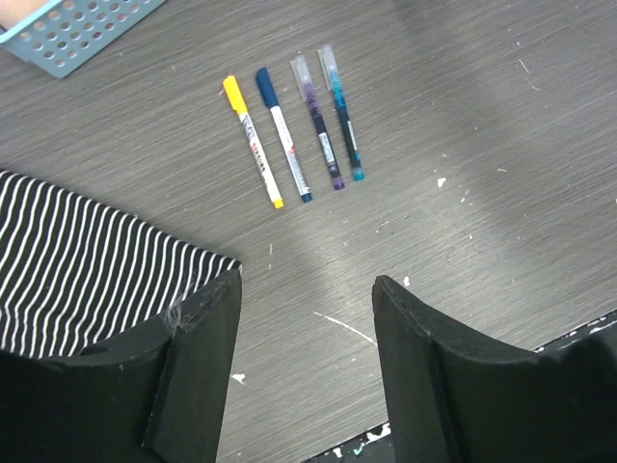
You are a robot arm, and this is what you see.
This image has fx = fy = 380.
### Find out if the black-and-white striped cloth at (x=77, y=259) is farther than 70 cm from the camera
No

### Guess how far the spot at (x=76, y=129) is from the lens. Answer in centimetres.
37.7 cm

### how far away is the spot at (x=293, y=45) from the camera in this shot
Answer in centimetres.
38.7 cm

